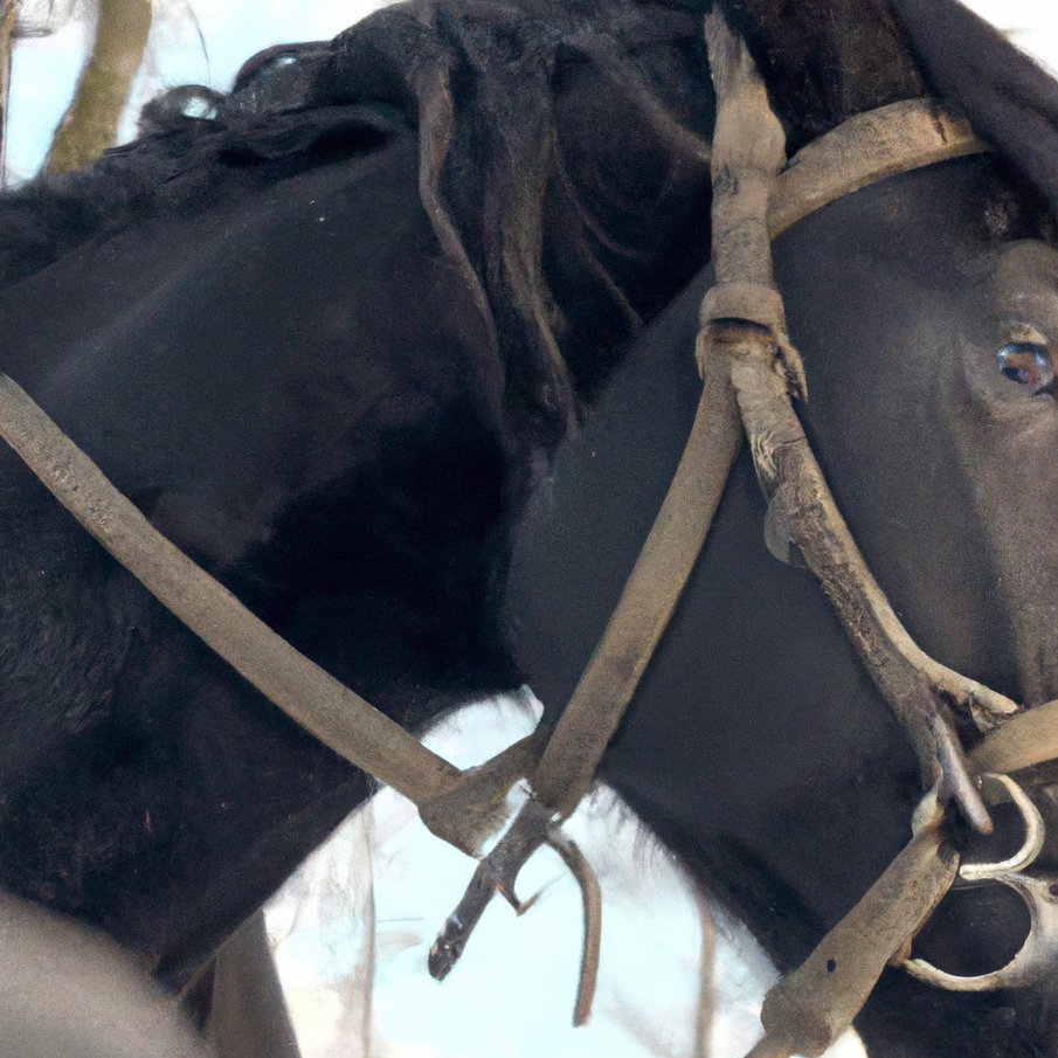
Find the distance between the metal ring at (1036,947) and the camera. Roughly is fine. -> 77 cm
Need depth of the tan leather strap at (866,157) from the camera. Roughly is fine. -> 86 cm
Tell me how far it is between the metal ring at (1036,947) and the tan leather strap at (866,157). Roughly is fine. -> 40 cm
